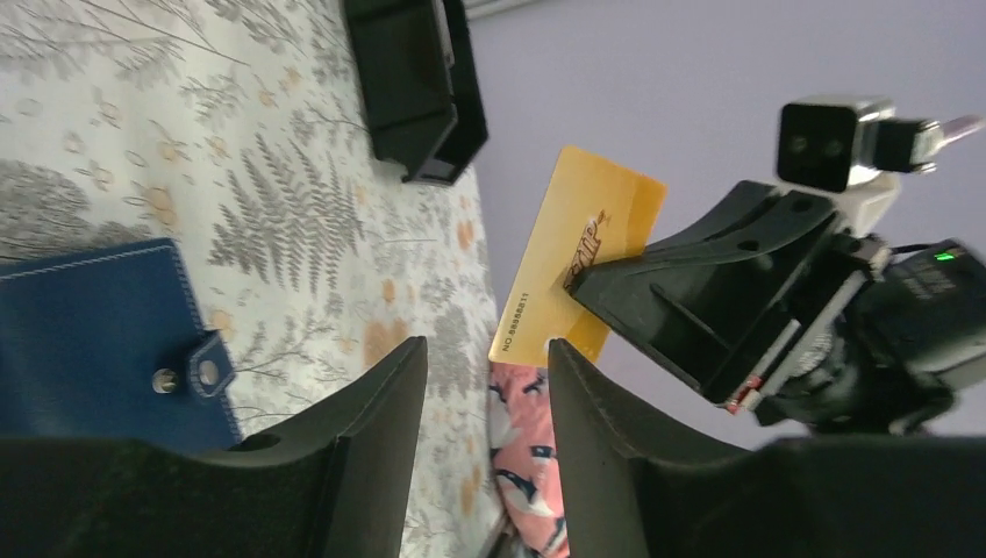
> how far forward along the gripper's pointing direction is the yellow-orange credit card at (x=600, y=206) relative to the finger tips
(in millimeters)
64 mm from the fingertips.
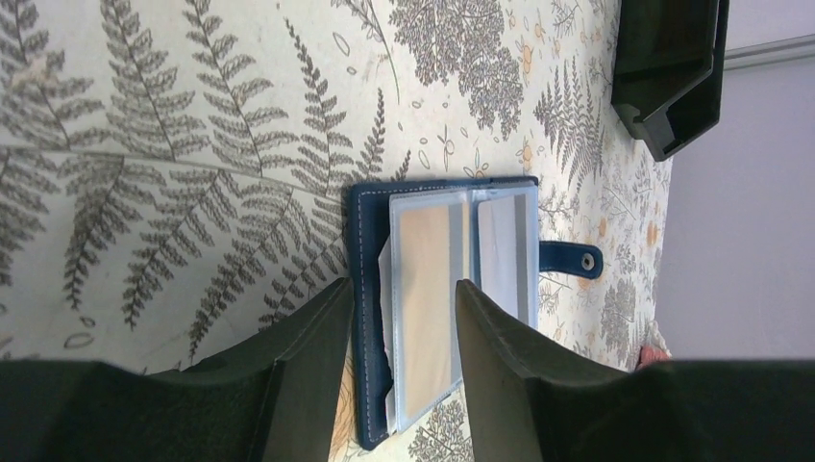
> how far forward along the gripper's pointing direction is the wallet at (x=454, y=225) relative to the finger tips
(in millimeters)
46 mm from the fingertips.
